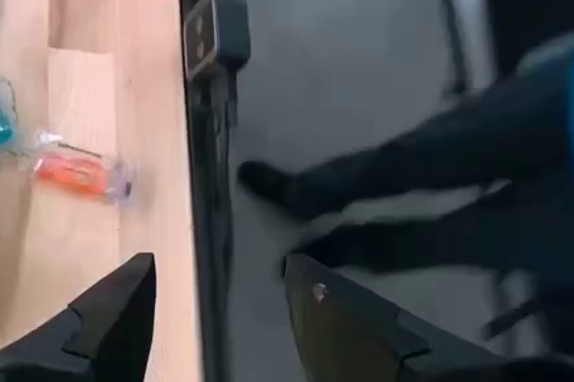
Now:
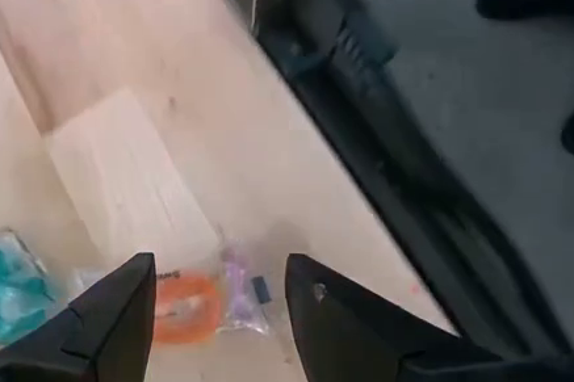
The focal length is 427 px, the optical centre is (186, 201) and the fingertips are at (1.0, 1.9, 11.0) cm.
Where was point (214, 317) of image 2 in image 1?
[99, 188]
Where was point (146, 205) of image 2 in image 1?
[90, 119]
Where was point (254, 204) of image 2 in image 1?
[141, 152]
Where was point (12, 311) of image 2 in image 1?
out of view
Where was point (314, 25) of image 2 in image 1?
[214, 96]
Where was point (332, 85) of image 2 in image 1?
[203, 132]
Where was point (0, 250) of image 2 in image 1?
out of view
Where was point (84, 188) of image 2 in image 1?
[59, 89]
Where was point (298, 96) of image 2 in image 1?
[188, 125]
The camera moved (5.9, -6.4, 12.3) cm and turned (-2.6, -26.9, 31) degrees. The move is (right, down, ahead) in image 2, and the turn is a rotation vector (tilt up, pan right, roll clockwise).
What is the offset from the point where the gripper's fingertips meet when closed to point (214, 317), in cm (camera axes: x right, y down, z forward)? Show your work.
Match in image 1: (99, 188)
Lens distortion: small
Corrected for the turn = (99, 188) rotated by (2.6, 26.9, -31) degrees = (294, 162)
Shift in y = 162 − 317 = -155 px
Pixels from centre = 162 − 201 = -39 px
Depth = (focal length × move down − pixels from centre × move ahead) / shift = (427 × (-6.4) − (-39) × 12.3) / (-155) = (-2732.8 − (-479.7)) / (-155) = -2253.1 / (-155) = 14.5 cm
Right of the camera = (x − centre x) × depth / focal length = (214 − 186) × 14.5 / 427 = 1.0 cm
Down from the camera = (y − centre y) × depth / focal length = (317 − 201) × 14.5 / 427 = 3.9 cm
Offset = (right, down, depth) − fingertips = (1.0, 3.9, 14.5) − (1.0, 1.9, 11.0) = (0.0, 2.0, 3.5) cm
Would the fingertips close on that exact spot? no
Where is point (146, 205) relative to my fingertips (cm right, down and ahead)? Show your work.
Match in image 1: (90, 119)
Lens distortion: small
Corrected for the turn = (90, 119) rotated by (2.6, 26.9, -31) degrees = (250, 108)
Shift in x = 250 − 146 = 104 px
Pixels from centre = 250 − 186 = 64 px
Depth = (focal length × move right − pixels from centre × move ahead) / shift = (427 × 5.9 − 64 × 12.3) / 104 = (2519.3 − 787.2) / 104 = 1732.1 / 104 = 16.7 cm
Right of the camera = (x − centre x) × depth / focal length = (146 − 186) × 16.7 / 427 = -1.6 cm
Down from the camera = (y − centre y) × depth / focal length = (205 − 201) × 16.7 / 427 = 0.2 cm
Offset = (right, down, depth) − fingertips = (-1.6, 0.2, 16.7) − (1.0, 1.9, 11.0) = (-2.6, -1.7, 5.7) cm
Would the fingertips close on that exact spot? no
